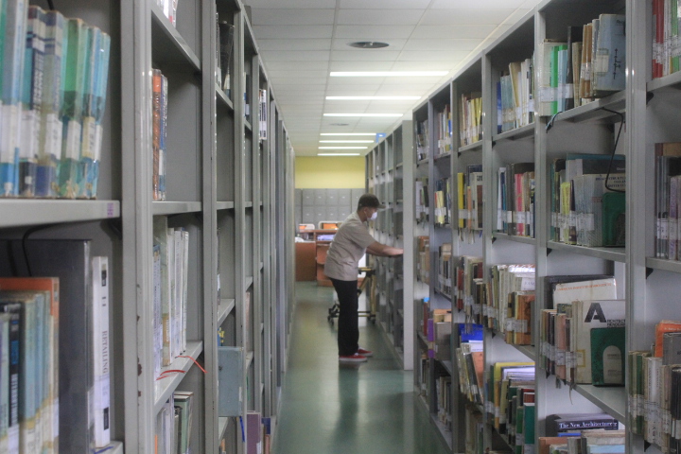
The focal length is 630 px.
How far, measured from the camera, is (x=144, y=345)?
106 cm

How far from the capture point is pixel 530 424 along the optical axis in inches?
102

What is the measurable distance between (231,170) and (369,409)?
3105 mm

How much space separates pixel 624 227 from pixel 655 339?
0.44 metres

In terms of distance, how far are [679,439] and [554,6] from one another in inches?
61.8

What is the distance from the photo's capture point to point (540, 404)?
8.06 feet

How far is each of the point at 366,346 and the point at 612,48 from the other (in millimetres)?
5575

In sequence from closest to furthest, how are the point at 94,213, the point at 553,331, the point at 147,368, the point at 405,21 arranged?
1. the point at 94,213
2. the point at 147,368
3. the point at 553,331
4. the point at 405,21

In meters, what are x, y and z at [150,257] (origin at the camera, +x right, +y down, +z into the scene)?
(-0.33, 0.05, 1.11)

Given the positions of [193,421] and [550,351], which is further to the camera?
[550,351]

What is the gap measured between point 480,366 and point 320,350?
374 centimetres

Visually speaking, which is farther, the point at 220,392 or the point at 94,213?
the point at 220,392

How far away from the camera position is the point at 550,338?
7.63 ft

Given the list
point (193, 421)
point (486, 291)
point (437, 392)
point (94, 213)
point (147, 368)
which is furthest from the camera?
point (437, 392)

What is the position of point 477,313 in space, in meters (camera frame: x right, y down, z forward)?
(0.72, 0.46, 3.35)

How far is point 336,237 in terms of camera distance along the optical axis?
6.46 m

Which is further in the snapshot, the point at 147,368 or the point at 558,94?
the point at 558,94

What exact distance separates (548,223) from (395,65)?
5.29m

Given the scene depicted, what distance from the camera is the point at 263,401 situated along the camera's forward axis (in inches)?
157

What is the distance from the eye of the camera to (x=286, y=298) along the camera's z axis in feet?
21.2

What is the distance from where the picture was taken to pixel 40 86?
0.77 m

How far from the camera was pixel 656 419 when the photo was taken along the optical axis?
160cm

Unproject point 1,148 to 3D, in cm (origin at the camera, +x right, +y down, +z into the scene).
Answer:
(-37, -9, 70)
